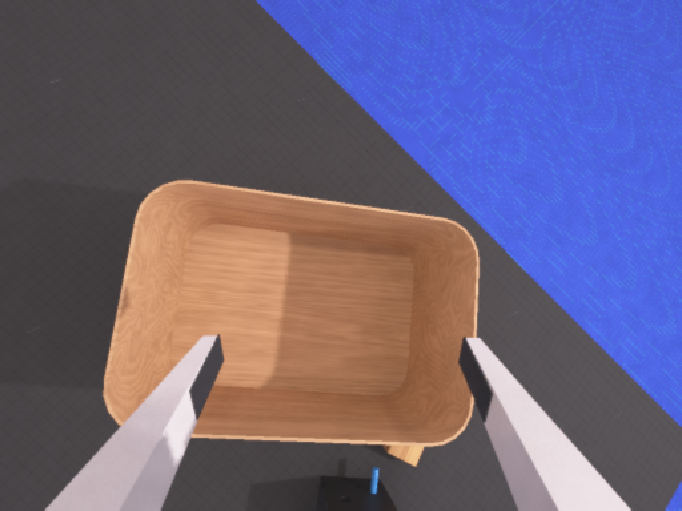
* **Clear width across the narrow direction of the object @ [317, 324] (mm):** 164
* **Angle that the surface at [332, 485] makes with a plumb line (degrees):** 0
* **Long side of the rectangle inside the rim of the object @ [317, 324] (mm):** 247
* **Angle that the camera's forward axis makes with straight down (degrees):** 13
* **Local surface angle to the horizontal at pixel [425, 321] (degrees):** 90
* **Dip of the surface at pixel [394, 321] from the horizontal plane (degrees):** 0
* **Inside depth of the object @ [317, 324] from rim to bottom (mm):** 130
